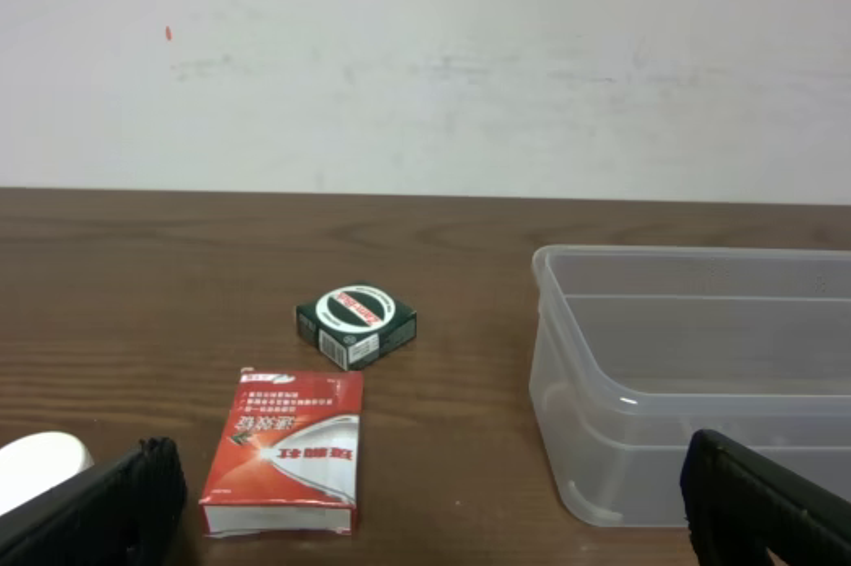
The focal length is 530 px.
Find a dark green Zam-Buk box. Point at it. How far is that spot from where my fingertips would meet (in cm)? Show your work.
Where the fingertips would meet: pixel (416, 461), depth ~ 9.5 cm
Dark green Zam-Buk box: pixel (357, 322), depth ~ 36.3 cm
Ahead = object depth - fingertip depth = 36.3 - 9.5 = 26.8 cm
Right of the fingertips ~ -4.4 cm
Down from the fingertips ~ -0.1 cm
Distance = sqrt(ahead**2 + right**2 + down**2) = sqrt(26.8**2 + (-4.4)**2 + (-0.1)**2) = 27.2 cm
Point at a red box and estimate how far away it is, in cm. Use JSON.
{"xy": [280, 482], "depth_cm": 24.8}
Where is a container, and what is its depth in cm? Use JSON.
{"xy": [762, 345], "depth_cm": 34.7}
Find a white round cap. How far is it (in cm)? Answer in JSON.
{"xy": [46, 457], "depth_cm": 16.5}
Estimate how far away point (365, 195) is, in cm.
61.0
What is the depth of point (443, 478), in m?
0.290
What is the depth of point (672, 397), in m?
0.217
